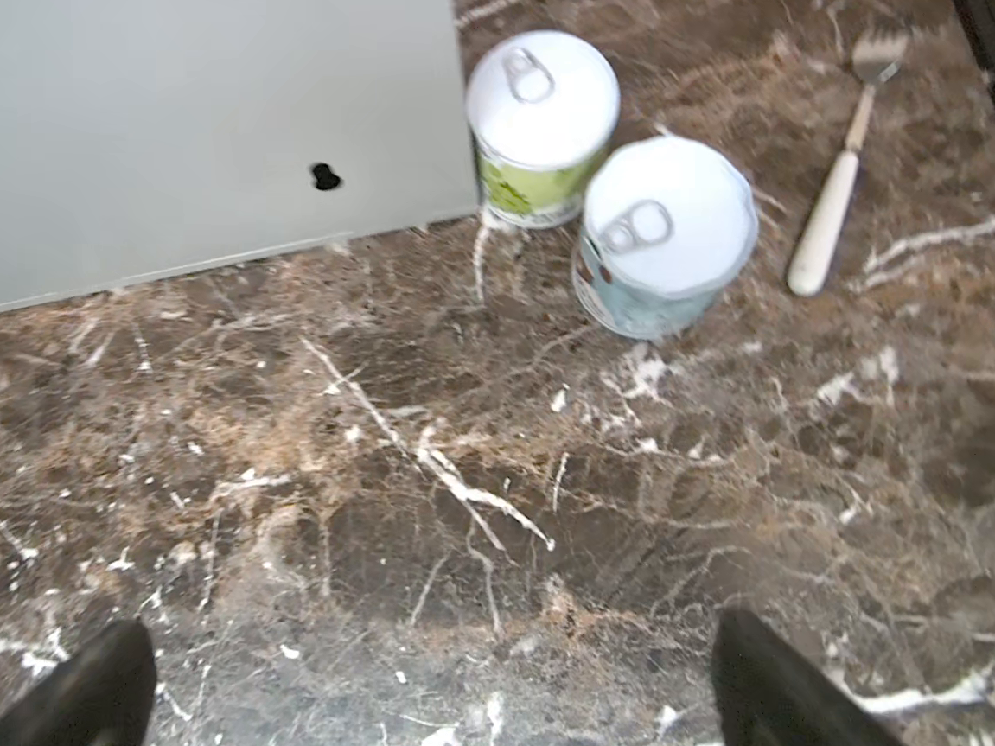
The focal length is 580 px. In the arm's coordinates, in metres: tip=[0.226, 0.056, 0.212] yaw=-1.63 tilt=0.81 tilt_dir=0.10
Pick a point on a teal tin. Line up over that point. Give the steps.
Teal tin: at (671, 224)
Going straight down, the gripper lands at: (495, 564)
Gap right in the picture ≈ 0.088 m
Gap up in the picture ≈ 0.138 m
Picture right, in the arm's axes = (cos(yaw), sin(yaw)) = (cos(-1.63), sin(-1.63)) = (-0.059, -0.998)
Picture up, in the arm's axes = (-sin(yaw), cos(yaw)) = (0.998, -0.059)
Move = gap right × picture right + gap up × picture up = 0.088 × (-0.059, -0.998) + 0.138 × (0.998, -0.059) = (0.133, -0.096) m
New position = tip + move = (0.226, 0.056) + (0.133, -0.096) = (0.359, -0.040) m
Distance to move = √(0.133² + (-0.096)²) = 0.164 m
Lined up already (within 0.02 m)? 0.164 ≥ 0.02, so no
